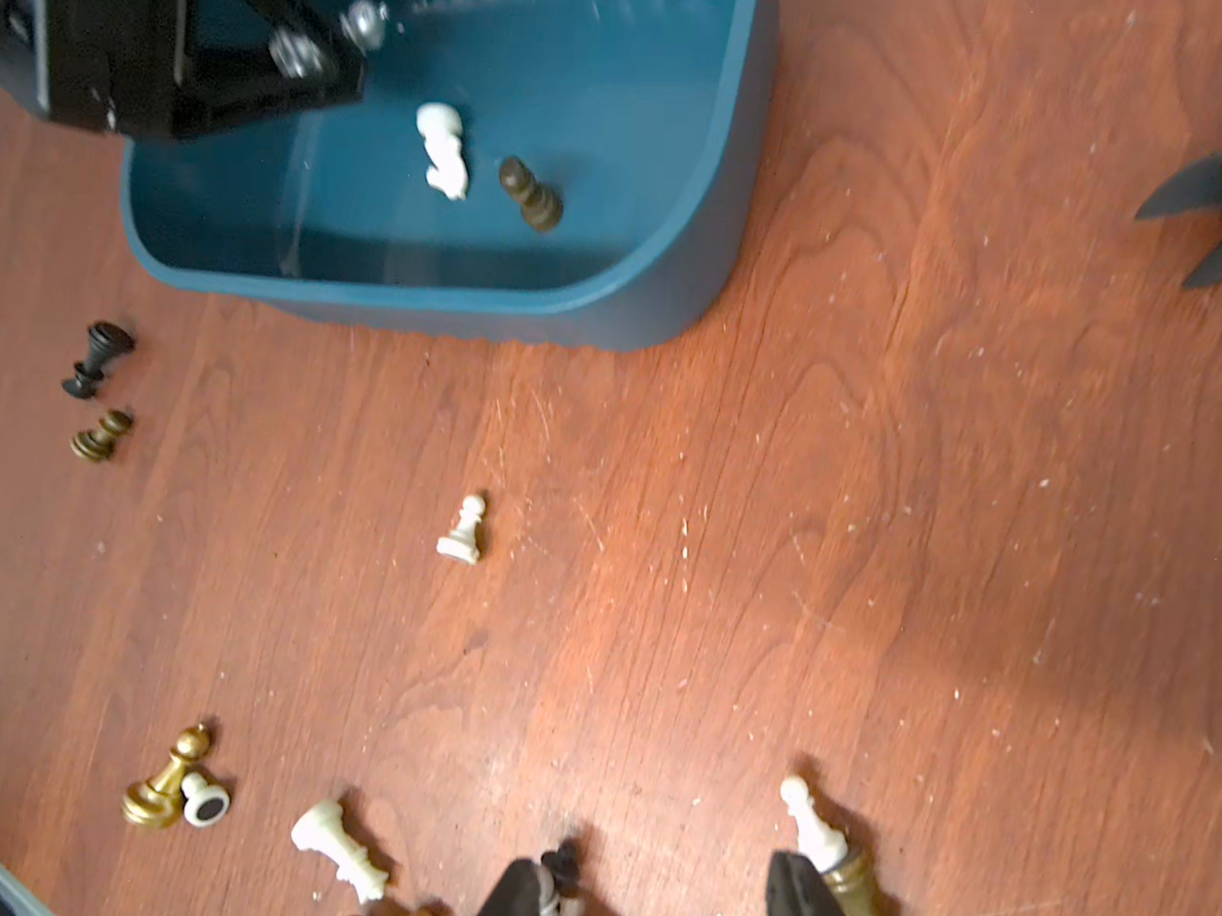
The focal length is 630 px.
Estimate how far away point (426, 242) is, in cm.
26.4
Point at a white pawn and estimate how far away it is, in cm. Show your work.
Pixel: (321, 835)
Endpoints: (307, 811), (371, 901)
Size in the image = sqrt((371 - 307)^2 + (901 - 811)^2) = 110 px
True size: about 4.1 cm
Depth = focal length * true size / size in the image = 630 * 4.1 / 110 = 23.5 cm
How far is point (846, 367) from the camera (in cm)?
20.5
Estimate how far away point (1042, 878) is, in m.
0.176
